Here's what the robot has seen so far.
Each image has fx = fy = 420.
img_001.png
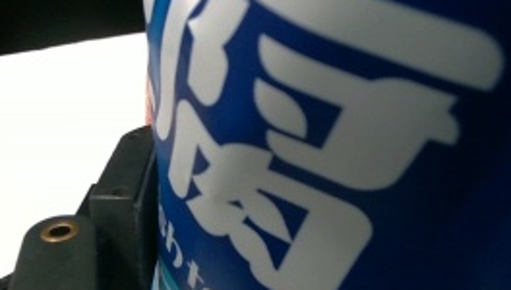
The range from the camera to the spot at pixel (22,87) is 42.7 centimetres.
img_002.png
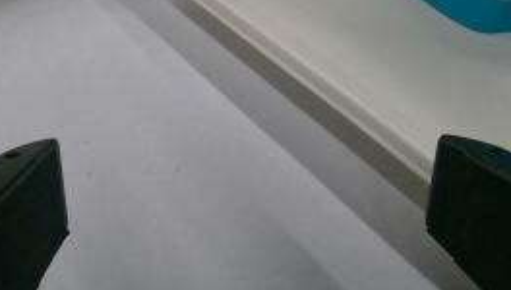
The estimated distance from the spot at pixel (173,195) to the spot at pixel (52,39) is 9.1 centimetres.
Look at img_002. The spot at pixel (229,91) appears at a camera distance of 16.6 centimetres.
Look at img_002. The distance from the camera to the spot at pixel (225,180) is 14.5 centimetres.
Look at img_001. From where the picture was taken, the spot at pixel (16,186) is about 34.2 centimetres away.
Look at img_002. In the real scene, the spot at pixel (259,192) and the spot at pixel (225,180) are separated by 1.2 centimetres, point to point.
